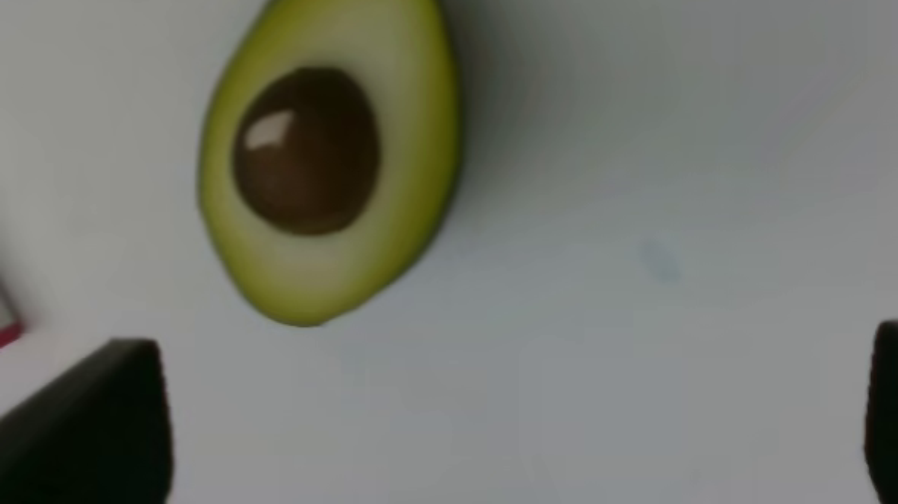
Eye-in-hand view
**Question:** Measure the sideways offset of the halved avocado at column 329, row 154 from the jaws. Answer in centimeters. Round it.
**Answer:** 4 centimeters left.

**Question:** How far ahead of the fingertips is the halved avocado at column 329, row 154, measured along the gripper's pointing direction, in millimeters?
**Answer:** It's 87 millimeters.

